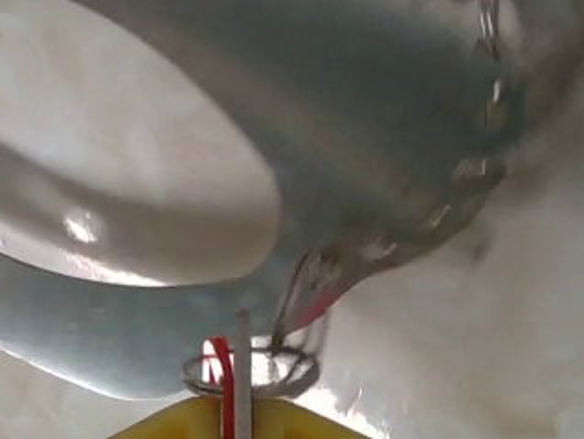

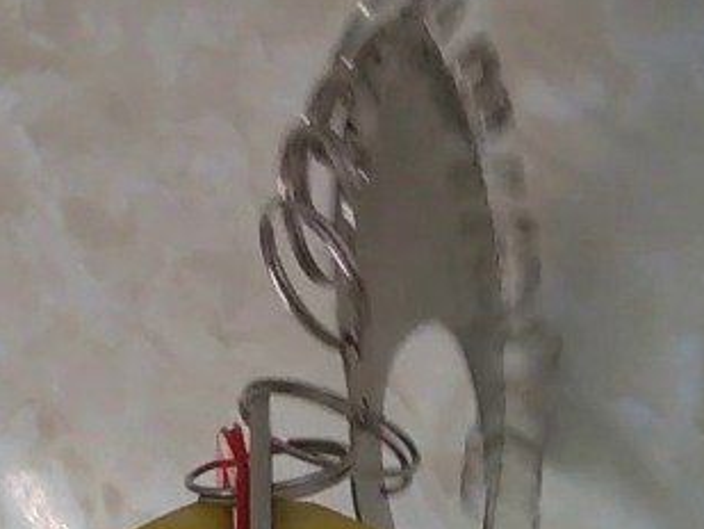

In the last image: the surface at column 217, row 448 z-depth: 0.305 m
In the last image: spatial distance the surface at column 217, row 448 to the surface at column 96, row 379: 0.052 m
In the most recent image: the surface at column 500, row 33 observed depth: 0.297 m
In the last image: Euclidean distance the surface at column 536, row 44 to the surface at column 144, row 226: 0.148 m
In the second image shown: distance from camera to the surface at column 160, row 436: 0.309 m
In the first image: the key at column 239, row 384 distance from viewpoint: 0.087 m
